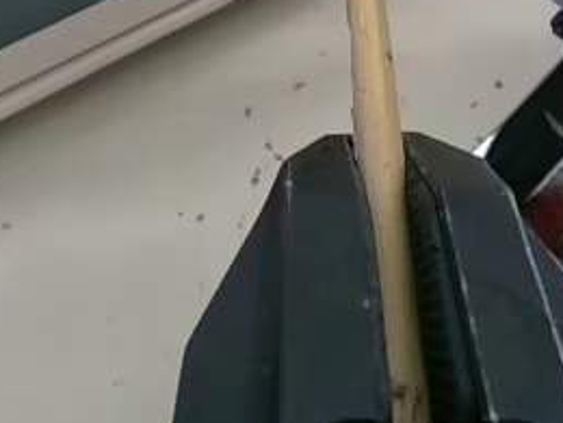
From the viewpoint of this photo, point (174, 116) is 13.7 inches away.
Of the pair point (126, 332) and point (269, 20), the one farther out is point (269, 20).
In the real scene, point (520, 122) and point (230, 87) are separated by 5.5 inches, point to point.
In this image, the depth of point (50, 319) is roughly 11.5 inches.
